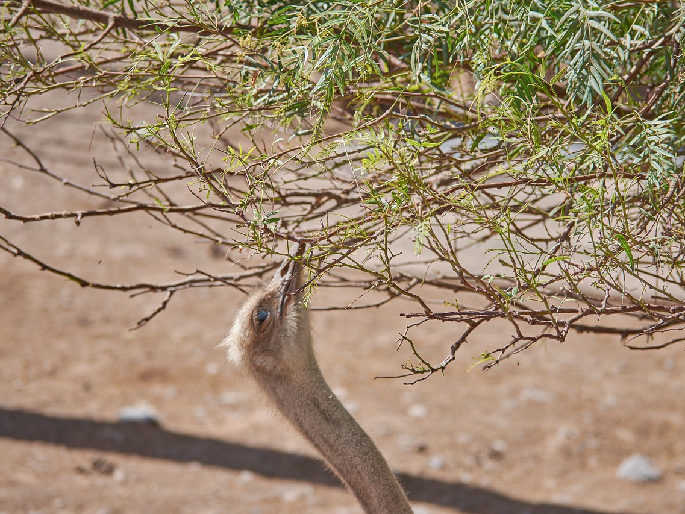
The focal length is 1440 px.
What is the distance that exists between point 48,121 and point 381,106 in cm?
1417

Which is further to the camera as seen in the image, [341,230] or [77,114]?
[77,114]

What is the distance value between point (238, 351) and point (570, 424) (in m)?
5.04

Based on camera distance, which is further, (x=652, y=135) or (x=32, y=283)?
(x=32, y=283)

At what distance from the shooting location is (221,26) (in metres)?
3.63

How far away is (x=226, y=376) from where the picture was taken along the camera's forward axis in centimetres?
997

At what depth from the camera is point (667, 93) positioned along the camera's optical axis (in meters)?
3.27

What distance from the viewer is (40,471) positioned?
314 inches

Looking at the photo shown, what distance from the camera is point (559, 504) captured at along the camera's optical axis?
24.7ft

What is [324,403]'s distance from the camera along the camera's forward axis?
418 centimetres

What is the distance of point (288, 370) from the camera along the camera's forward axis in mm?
4107

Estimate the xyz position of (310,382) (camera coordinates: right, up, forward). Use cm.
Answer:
(-9, -36, 416)

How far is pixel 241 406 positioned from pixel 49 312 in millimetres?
2504

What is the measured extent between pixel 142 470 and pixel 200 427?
85 centimetres

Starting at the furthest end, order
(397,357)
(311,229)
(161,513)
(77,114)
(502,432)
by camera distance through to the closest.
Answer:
(77,114) → (397,357) → (502,432) → (161,513) → (311,229)

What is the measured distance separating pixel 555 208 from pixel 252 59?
0.86 m

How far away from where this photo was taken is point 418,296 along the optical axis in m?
2.85

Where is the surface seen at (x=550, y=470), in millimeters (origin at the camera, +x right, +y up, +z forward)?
(1160, -1194, 8054)

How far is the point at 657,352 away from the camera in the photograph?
33.6 ft

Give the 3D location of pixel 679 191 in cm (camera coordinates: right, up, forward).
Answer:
(67, 13, 288)

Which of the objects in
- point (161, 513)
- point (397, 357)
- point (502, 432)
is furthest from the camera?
point (397, 357)

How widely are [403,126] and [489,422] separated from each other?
6.00m

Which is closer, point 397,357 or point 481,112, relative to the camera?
point 481,112
